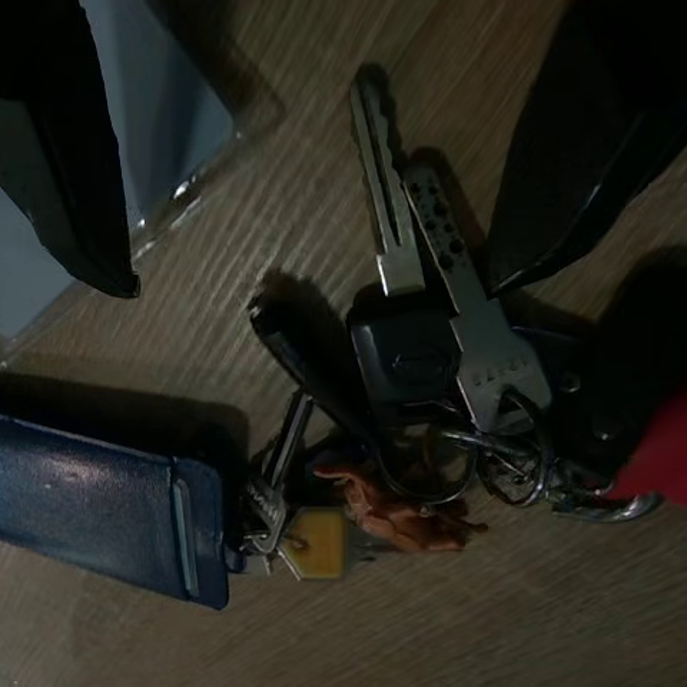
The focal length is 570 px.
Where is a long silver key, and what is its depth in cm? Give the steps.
Location: (397, 256)
Edges: (363, 68), (404, 292)
Size in pixels = √((404 - 363)² + (292 - 68)²) = 228 px
Physical size ≈ 4.7 cm
Distance = focal length · physical size / size in pixels = 570 · 4.7 / 228 = 11.8 cm
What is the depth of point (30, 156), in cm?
7.1
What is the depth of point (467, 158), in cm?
11.3
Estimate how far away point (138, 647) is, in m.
0.273
